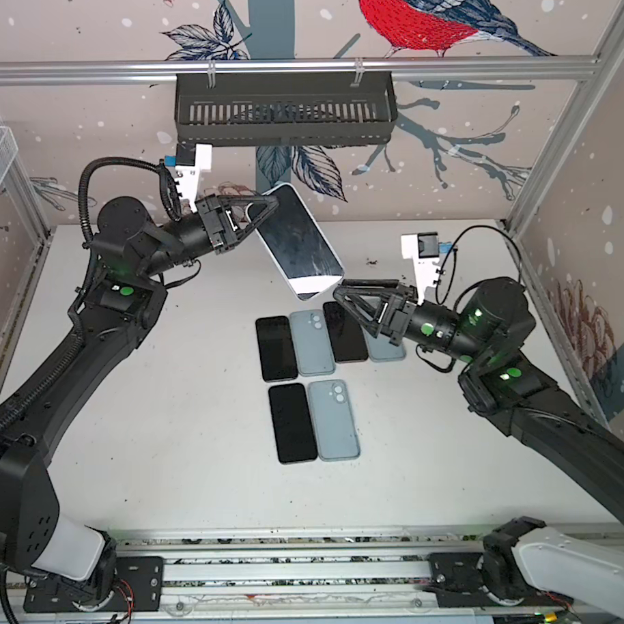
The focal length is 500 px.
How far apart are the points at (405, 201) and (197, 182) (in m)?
0.77
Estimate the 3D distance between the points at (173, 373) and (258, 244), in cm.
46.9
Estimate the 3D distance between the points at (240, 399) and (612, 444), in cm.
59.8
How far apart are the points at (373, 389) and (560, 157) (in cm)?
67.6
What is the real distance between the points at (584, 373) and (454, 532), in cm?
47.0
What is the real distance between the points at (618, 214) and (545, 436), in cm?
61.3
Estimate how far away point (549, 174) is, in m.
1.15
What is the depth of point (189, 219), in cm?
63.0
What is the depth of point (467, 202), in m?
1.25
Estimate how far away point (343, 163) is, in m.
1.17
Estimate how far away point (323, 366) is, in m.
0.99
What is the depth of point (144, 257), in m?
0.59
